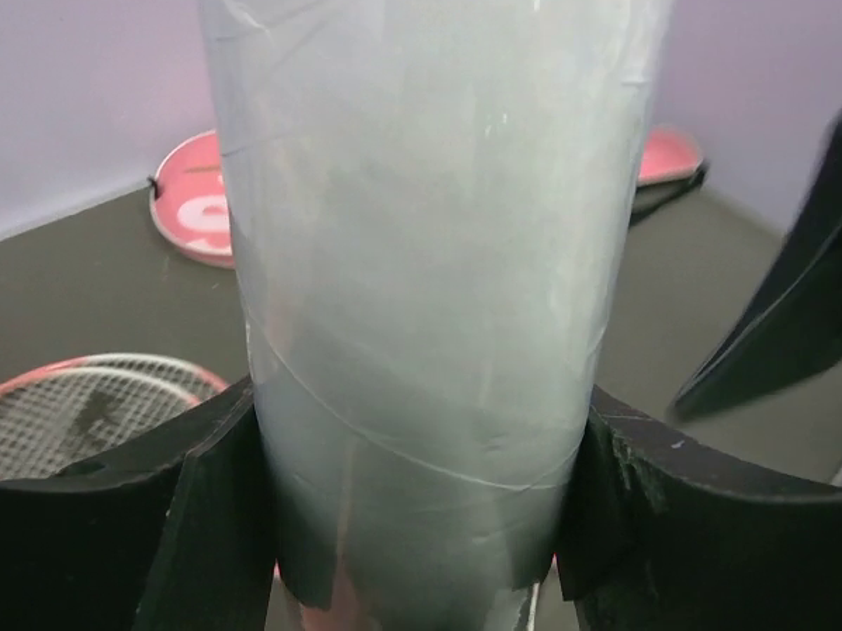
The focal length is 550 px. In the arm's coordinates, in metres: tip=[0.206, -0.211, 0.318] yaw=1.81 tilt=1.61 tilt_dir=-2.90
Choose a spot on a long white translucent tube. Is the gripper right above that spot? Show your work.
Long white translucent tube: pixel (435, 117)
Where the gripper would land: (401, 624)
Error right in the image ≈ -0.001 m
Error up in the image ≈ -0.034 m, ignoring height (the point only appears above the landing spot because of the viewpoint)
Image right, in the arm's axes = (cos(yaw), sin(yaw)) = (cos(1.81), sin(1.81)) = (-0.237, 0.972)
Image up, in the arm's axes = (-sin(yaw), cos(yaw)) = (-0.972, -0.237)
Move = error right × image right + error up × image up = -0.001 × (-0.237, 0.972) + (-0.034) × (-0.972, -0.237) = (0.033, 0.007) m
Target = tip + move = (0.206, -0.211) + (0.033, 0.007) = (0.239, -0.204) m
Length of the move = √(0.033² + 0.007²) = 0.034 m
Lined up (within 0.02 m)? 0.034 ≥ 0.02, so no
